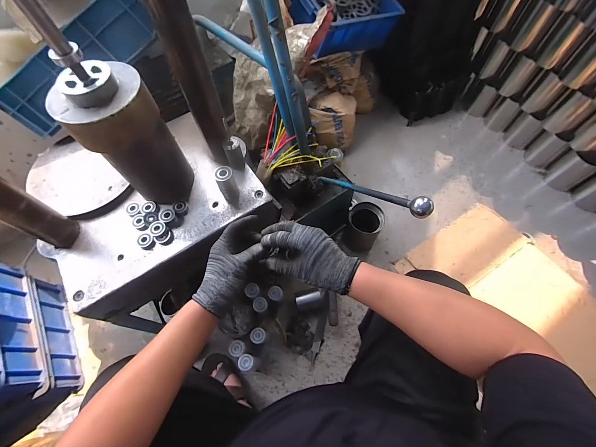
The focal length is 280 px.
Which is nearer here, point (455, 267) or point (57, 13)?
point (57, 13)

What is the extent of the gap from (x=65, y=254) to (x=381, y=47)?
53.70 inches

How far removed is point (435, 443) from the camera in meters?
0.269

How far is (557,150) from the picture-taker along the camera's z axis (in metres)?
1.115

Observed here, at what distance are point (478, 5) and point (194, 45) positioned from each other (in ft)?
4.083

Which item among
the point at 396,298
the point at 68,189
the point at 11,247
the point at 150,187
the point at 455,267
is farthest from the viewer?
the point at 11,247

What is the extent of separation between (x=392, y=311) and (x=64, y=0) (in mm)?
919

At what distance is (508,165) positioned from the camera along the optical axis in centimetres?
128.6

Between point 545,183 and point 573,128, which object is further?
point 545,183

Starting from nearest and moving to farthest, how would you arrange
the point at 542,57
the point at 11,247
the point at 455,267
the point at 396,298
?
the point at 396,298, the point at 455,267, the point at 542,57, the point at 11,247

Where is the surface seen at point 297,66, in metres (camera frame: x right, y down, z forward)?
(-0.002, -0.417, 0.735)

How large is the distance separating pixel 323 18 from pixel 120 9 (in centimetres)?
46.7

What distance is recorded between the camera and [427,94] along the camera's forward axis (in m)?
1.239

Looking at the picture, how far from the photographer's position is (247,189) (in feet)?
2.158

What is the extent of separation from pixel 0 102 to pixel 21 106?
0.118 ft

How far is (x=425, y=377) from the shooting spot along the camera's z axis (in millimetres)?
438

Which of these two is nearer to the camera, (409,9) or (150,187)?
(150,187)

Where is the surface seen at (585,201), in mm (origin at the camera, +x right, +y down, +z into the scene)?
(1153, -89, 1111)

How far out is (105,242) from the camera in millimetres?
608

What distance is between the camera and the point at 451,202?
1.097 metres

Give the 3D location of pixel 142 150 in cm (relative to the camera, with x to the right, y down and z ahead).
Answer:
(-28.3, -13.2, 50.3)

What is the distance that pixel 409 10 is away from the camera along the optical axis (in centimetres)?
111.8

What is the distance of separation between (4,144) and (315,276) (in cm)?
113.0
